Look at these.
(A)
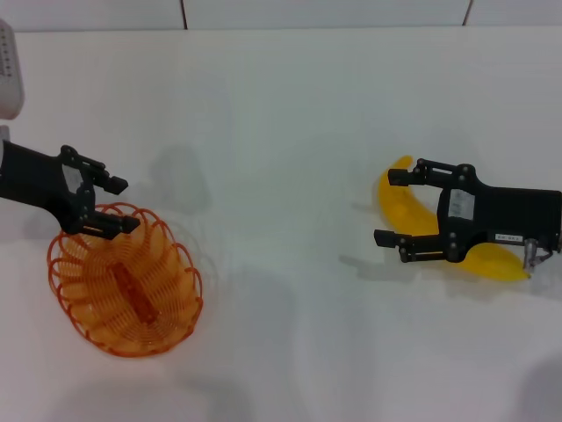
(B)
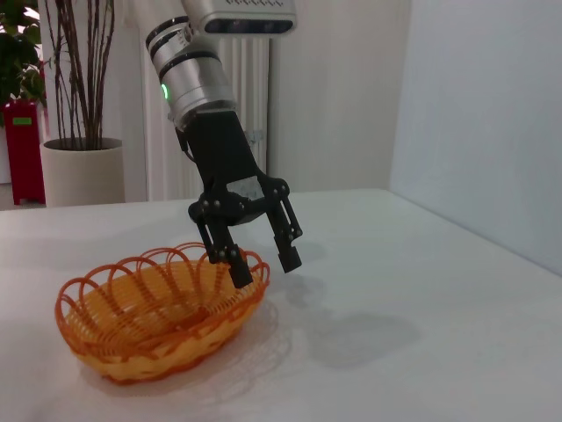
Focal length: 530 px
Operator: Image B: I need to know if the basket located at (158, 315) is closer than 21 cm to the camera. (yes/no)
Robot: No
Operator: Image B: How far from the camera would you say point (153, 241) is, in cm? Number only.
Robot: 60.8
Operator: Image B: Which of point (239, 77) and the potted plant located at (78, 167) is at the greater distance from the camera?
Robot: potted plant located at (78, 167)
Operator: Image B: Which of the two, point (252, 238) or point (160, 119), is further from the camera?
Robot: point (160, 119)
